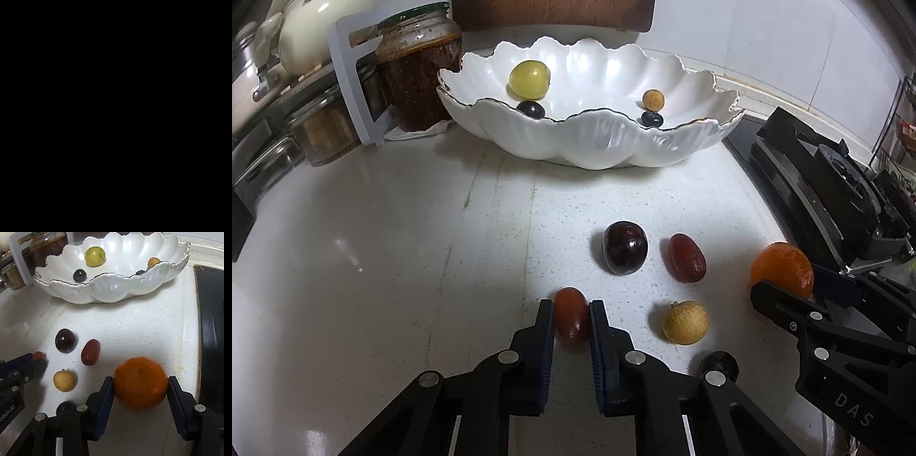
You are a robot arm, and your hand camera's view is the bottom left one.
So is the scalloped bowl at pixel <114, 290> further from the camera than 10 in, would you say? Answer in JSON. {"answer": false}
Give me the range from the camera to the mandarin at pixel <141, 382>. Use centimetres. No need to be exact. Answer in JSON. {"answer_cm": 10}
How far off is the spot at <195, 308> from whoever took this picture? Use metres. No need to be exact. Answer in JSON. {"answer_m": 0.18}
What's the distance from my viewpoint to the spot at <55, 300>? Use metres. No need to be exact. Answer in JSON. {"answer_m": 0.27}
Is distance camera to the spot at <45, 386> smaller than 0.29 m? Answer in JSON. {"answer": true}
